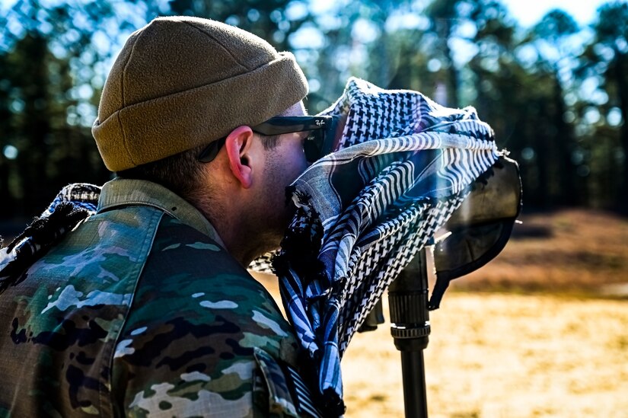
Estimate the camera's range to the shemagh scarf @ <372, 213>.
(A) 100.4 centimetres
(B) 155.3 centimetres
A
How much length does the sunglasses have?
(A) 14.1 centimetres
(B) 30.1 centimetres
A
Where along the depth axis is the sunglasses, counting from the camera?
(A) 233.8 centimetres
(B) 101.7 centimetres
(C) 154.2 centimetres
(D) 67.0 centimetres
B
